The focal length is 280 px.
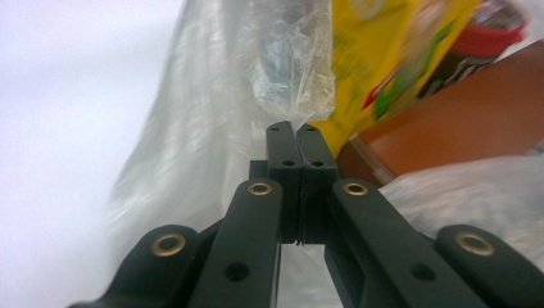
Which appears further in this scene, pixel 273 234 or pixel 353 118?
pixel 353 118

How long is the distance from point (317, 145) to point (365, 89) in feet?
0.171

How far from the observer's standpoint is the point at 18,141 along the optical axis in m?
0.168

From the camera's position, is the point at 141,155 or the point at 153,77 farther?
the point at 153,77

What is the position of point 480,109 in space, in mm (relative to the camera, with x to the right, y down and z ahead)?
(110, -24, 146)

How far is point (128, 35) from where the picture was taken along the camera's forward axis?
0.793 ft

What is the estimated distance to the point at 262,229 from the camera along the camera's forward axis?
0.060 metres

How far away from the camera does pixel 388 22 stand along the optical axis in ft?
0.354

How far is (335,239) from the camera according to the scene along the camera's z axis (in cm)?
7.6

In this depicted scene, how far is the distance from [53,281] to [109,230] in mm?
30

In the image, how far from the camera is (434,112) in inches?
5.55

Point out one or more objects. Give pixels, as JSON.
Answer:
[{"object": "film", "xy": [289, 77]}]

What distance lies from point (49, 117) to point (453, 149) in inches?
9.34

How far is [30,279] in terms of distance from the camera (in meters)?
0.126

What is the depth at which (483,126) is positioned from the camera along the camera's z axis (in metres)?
0.139

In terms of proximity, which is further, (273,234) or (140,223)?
(140,223)

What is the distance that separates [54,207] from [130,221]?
0.135 feet

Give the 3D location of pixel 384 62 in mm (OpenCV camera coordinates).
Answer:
(48, -39, 119)
